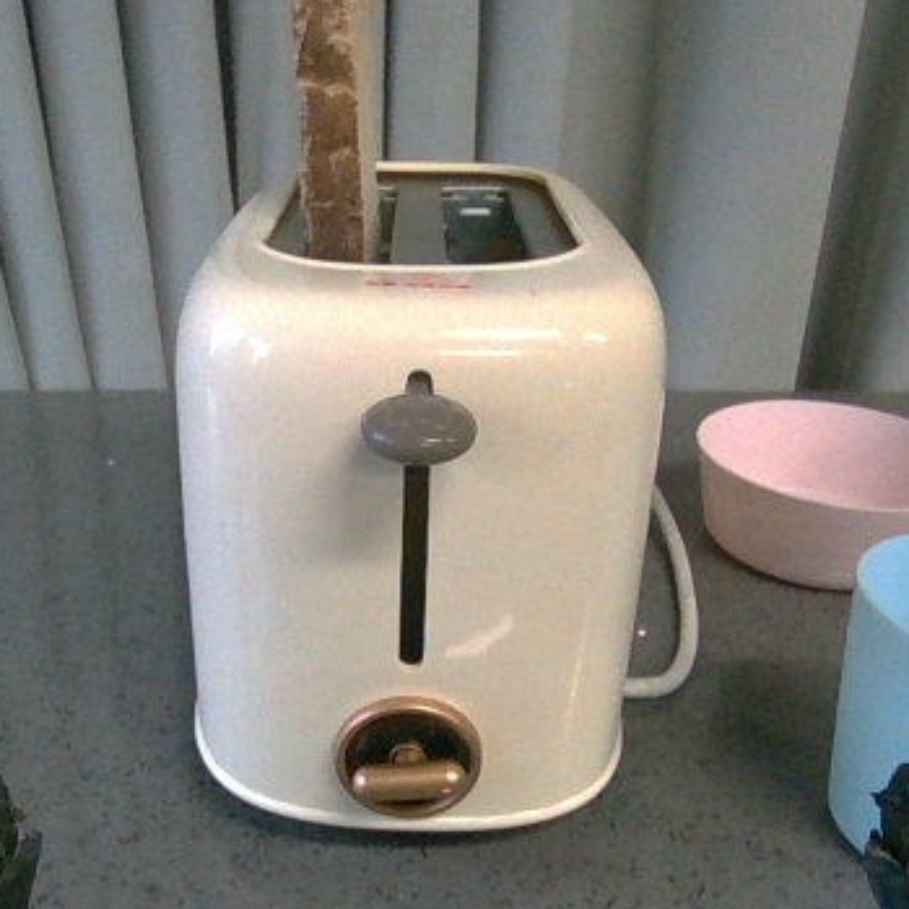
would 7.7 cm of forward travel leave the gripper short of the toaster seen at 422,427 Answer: Yes.
